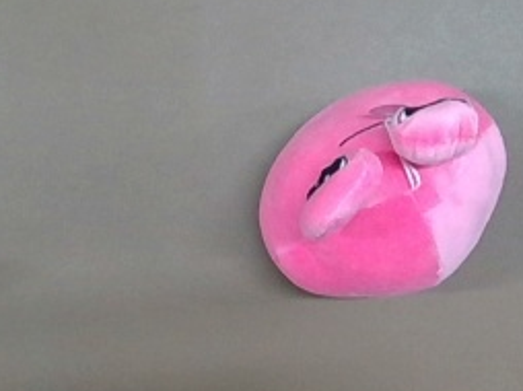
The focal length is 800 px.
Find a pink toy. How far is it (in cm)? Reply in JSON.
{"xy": [381, 194], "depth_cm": 50.5}
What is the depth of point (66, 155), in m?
0.66
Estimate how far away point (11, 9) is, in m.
0.65
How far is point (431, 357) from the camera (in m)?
0.68
